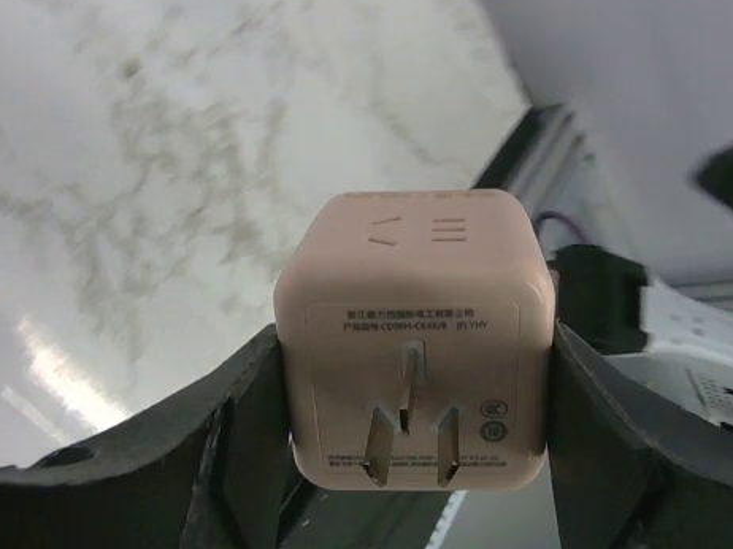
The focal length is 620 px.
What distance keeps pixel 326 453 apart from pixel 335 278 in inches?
1.54

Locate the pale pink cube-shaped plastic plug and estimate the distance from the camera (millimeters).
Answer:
(416, 292), 118 millimeters

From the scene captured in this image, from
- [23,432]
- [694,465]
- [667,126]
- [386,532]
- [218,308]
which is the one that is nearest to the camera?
[694,465]

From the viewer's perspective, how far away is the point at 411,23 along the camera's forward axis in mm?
526

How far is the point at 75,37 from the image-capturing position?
0.337 metres

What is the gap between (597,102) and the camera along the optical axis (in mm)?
678

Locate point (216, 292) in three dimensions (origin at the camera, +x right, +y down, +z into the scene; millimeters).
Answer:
(-88, 11, 379)

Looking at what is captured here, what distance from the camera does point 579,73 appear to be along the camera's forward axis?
0.665 metres

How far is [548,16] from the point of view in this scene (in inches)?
25.14

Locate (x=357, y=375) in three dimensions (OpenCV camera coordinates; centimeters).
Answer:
(-0.2, 2.0, 12.6)

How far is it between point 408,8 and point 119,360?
368mm

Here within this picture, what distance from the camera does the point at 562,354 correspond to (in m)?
0.116

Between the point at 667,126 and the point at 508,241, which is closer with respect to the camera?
the point at 508,241

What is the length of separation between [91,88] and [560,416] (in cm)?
31.5

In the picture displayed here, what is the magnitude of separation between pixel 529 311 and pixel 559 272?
332 millimetres

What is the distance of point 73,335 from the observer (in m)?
0.324

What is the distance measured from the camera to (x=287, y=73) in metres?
0.430
